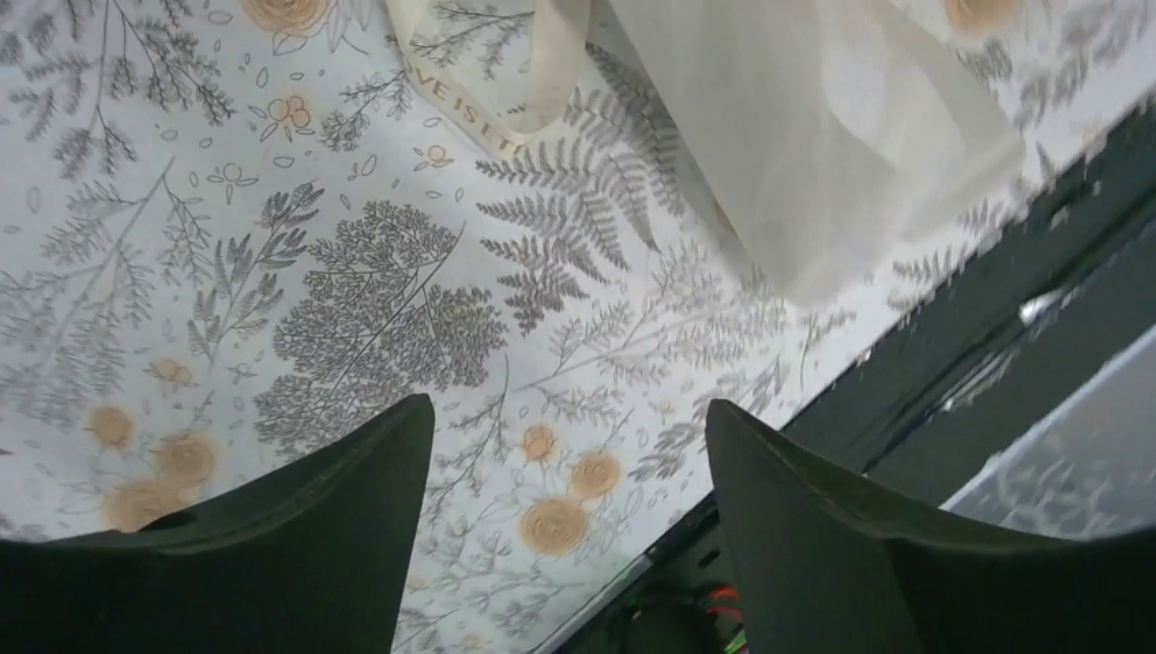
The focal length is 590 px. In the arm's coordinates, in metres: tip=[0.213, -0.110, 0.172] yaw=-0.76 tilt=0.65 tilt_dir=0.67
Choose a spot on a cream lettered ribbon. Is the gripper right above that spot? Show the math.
Cream lettered ribbon: pixel (547, 82)
Spot straight below the gripper: (544, 300)
Gap right in the picture ≈ 0.002 m
Gap up in the picture ≈ 0.105 m
Picture right, in the arm's axes = (cos(yaw), sin(yaw)) = (cos(-0.76), sin(-0.76)) = (0.725, -0.689)
Picture up, in the arm's axes = (-sin(yaw), cos(yaw)) = (0.689, 0.725)
Move = gap right · picture right + gap up · picture up = 0.002 · (0.725, -0.689) + 0.105 · (0.689, 0.725) = (0.074, 0.075) m
Target = tip + move = (0.213, -0.110) + (0.074, 0.075) = (0.287, -0.035) m
Length of the move = √(0.074² + 0.075²) = 0.105 m
Lined up (within 0.02 m)? 0.105 ≥ 0.02, so no
